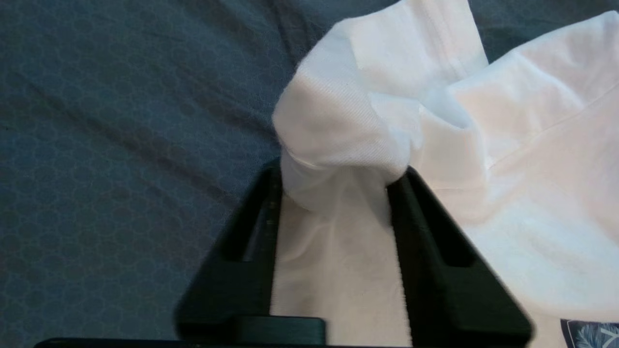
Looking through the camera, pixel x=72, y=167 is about 0.13m away.
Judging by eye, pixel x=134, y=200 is 0.13m from the camera.
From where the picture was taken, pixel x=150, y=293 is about 0.12m away.
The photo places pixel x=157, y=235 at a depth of 0.13m.
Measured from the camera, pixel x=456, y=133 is 0.13m away.
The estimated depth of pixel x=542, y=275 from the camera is 0.14m.
